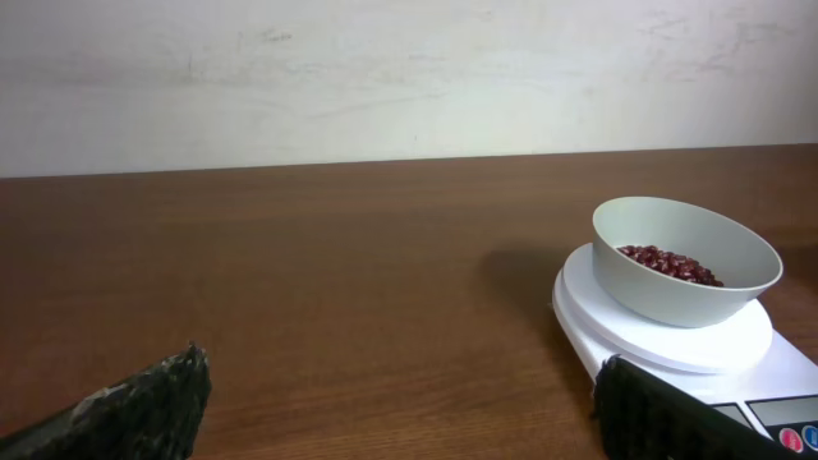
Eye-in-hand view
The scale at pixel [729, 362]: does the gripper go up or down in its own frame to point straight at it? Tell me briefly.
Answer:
The gripper should go down.
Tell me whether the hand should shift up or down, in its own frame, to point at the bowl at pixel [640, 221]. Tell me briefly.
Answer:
It's down.
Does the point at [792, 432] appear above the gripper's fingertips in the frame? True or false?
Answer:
False.
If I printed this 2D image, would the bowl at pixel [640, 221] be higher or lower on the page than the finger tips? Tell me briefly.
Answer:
The bowl at pixel [640, 221] is higher in the 2D image.
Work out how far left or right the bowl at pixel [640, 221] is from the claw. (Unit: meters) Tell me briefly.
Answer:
That's 0.197 m to the right.
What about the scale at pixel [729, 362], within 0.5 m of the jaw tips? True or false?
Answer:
true
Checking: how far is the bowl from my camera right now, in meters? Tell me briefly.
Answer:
The bowl sits about 0.351 m away.
